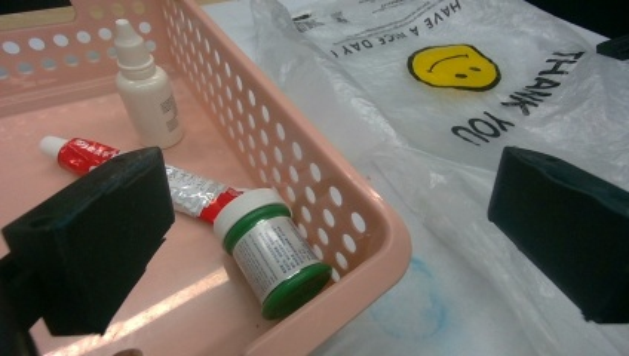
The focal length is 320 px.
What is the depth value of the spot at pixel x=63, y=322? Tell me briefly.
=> Depth: 5.7 cm.
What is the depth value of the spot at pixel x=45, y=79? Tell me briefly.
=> Depth: 25.1 cm.
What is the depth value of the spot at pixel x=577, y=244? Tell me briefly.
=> Depth: 6.4 cm.
